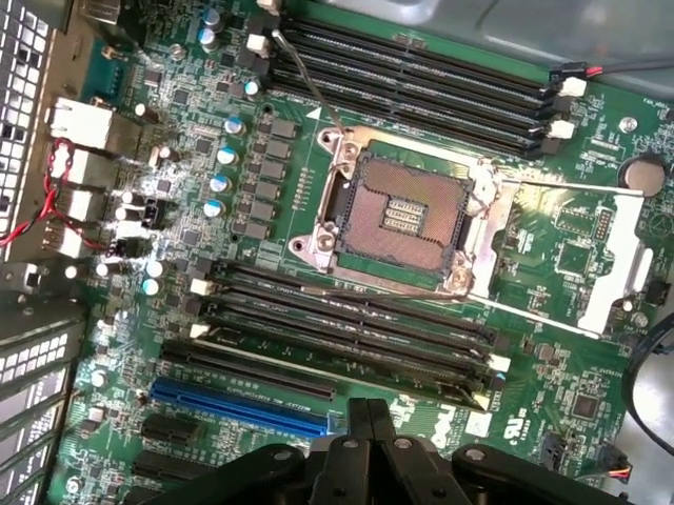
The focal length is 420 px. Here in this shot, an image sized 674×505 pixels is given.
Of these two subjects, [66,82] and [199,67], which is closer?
[66,82]

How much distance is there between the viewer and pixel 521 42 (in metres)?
0.20

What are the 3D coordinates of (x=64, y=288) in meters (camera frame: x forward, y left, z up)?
(0.208, 0.137, -0.016)

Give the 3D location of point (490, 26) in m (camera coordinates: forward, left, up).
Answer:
(0.190, -0.071, 0.107)

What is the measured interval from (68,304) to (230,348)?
0.09 m

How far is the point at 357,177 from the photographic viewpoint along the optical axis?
0.21m

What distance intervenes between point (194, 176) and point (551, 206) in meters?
0.18

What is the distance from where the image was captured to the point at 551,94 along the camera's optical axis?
19.7cm

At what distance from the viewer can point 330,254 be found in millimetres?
206

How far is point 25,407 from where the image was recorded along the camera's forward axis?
0.18 meters

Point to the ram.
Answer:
(348,360)

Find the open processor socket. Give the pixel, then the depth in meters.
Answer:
(405, 217), 0.211 meters

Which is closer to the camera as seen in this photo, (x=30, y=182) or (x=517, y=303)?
(x=30, y=182)

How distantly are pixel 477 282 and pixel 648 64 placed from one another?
12.4 centimetres

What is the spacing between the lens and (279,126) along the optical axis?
0.20 meters

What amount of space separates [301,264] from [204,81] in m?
0.10

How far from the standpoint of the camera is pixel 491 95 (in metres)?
0.20

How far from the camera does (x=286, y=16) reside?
196 mm
